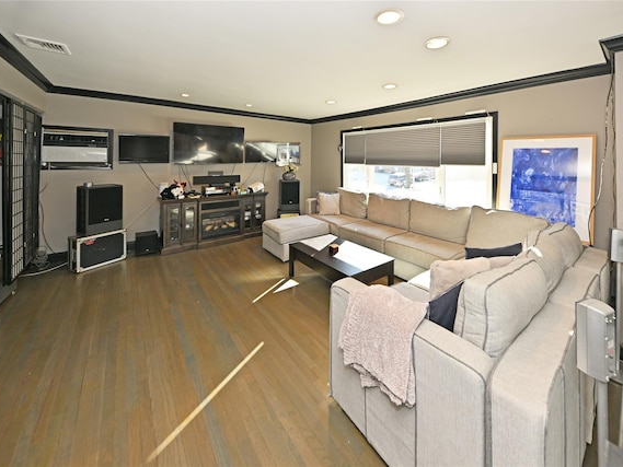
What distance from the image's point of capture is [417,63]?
9.42 ft

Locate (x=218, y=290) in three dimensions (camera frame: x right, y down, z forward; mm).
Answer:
(-1039, 636, 3569)

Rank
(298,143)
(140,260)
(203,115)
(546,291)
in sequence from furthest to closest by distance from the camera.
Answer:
(298,143), (203,115), (140,260), (546,291)

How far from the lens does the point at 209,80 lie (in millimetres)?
3591

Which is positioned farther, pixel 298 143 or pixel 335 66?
pixel 298 143

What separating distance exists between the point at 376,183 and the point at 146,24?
4151mm

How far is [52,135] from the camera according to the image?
420cm

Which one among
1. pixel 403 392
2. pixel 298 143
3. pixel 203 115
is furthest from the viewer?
pixel 298 143

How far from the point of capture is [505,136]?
11.9ft

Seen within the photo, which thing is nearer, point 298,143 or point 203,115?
point 203,115

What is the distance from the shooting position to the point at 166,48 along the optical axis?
8.58ft

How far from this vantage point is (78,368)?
2.20 meters

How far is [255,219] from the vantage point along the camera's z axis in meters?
5.99

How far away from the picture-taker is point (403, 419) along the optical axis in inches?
54.3

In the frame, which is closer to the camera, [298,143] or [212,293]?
[212,293]

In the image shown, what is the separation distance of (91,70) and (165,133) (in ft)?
5.83

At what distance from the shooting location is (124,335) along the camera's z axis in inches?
103

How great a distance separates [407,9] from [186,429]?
270 cm

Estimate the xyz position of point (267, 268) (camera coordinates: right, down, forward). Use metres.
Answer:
(-0.59, 0.47, 4.28)

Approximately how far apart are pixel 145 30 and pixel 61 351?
7.92ft

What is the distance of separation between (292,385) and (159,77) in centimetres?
342

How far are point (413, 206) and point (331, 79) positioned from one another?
2005 millimetres

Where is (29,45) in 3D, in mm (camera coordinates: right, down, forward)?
(-2307, -1538, 2634)
